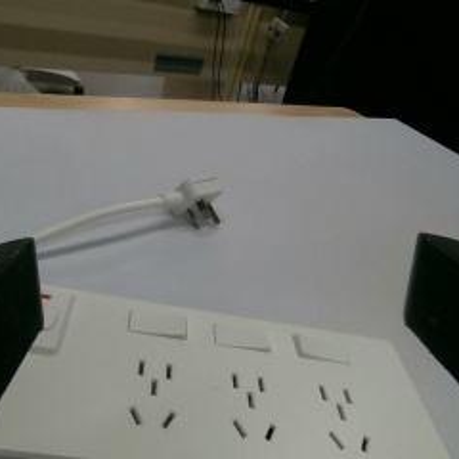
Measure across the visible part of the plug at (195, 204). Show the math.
Physical span ≈ 3.4 cm
Edge pixels: (189, 180), (200, 221)
Apparent span = √((200 - 189)² + (221 - 180)²) = 42 px
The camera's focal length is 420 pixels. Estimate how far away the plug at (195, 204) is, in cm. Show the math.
Distance from the camera = focal length × physical span / apparent span = 420 × 3.4 / 42 = 34.0 cm
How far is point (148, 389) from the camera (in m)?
0.179
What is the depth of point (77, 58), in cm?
144.6
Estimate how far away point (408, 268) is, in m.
0.351
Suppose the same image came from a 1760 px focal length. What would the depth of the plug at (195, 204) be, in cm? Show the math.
Distance from the camera = focal length × physical span / apparent span = 1760 × 3.4 / 42 = 142.5 cm
